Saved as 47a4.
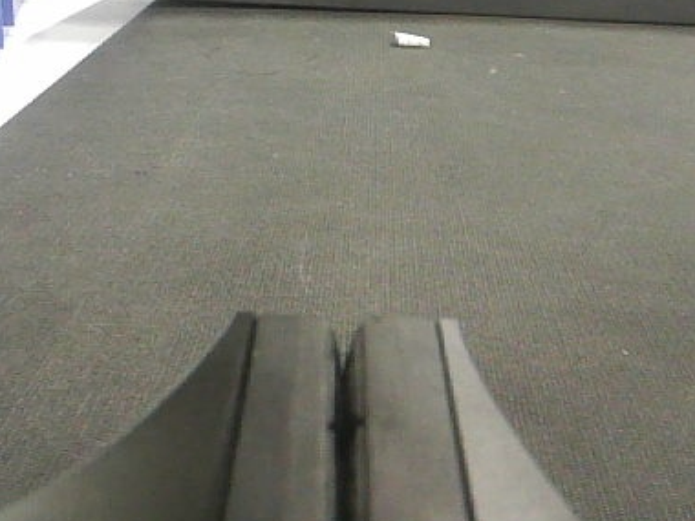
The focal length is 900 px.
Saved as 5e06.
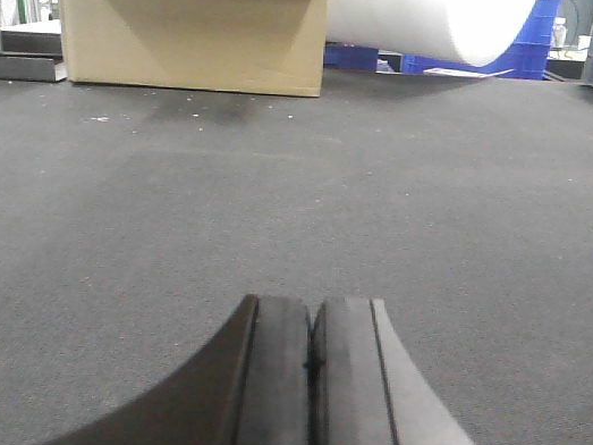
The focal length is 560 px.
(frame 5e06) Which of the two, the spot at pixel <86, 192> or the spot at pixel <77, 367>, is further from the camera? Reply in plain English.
The spot at pixel <86, 192> is the more distant one.

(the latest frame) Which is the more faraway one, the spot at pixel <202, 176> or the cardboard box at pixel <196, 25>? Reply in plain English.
Farther: the cardboard box at pixel <196, 25>

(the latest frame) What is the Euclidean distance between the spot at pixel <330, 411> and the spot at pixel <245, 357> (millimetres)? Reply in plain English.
The distance is about 18 millimetres.

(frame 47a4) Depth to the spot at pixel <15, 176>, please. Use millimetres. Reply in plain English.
531 millimetres from the camera.

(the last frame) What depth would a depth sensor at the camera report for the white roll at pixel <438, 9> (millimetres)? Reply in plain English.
1015 millimetres, roughly.

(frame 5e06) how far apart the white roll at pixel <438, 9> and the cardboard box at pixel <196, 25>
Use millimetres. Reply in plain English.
Looks like 435 millimetres.

